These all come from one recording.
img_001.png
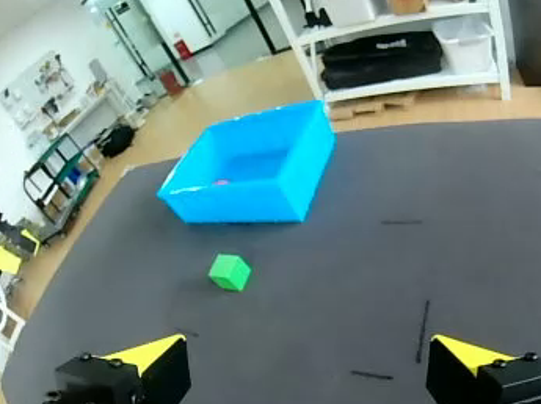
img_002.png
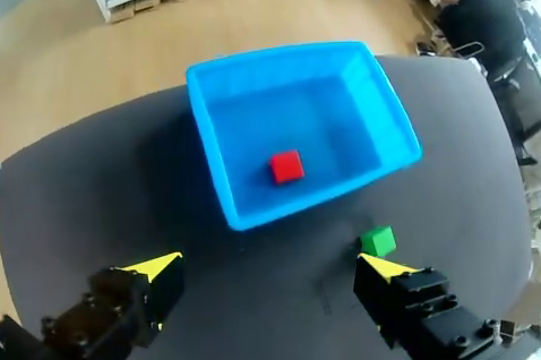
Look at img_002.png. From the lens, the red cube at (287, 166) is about 24.6 cm away.
